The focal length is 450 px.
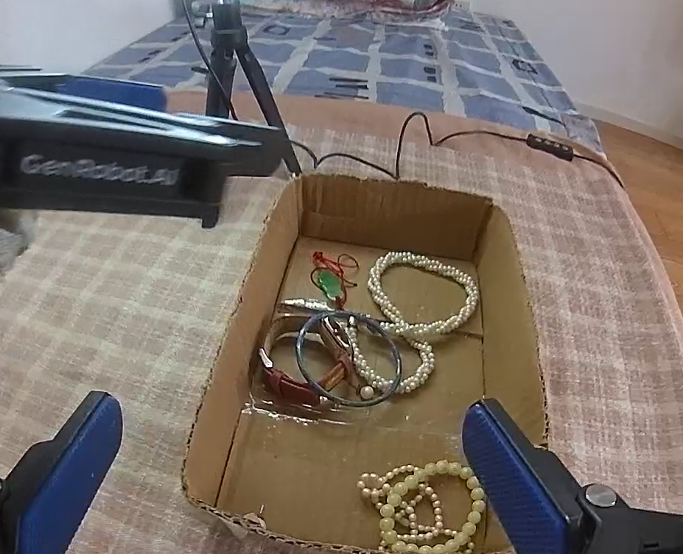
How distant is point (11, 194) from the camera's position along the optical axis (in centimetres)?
7.2

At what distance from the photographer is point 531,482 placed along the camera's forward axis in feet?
0.27

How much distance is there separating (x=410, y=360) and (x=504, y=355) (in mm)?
65

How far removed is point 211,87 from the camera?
35.5cm

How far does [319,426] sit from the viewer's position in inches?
10.40

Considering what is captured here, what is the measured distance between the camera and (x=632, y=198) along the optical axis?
1.15m

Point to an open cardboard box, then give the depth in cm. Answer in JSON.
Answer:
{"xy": [521, 287], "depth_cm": 28.0}

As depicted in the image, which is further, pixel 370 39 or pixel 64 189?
pixel 370 39

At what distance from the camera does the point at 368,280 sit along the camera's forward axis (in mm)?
343

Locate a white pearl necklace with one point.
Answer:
(421, 302)

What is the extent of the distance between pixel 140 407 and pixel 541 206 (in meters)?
0.43

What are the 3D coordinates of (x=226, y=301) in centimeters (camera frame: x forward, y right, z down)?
(33.9, -8.7, 1.9)

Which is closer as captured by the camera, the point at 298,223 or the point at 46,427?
the point at 46,427

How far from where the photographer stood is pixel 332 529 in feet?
0.72

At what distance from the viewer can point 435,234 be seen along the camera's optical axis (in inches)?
14.42

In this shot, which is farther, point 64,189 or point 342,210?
point 342,210

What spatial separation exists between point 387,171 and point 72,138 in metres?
0.43

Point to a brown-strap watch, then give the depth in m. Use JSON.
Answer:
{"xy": [285, 382], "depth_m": 0.266}

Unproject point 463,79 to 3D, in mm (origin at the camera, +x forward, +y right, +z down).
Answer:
(778, 239, -369)

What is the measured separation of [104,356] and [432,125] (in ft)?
1.58

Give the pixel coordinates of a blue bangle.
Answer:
[348,357]
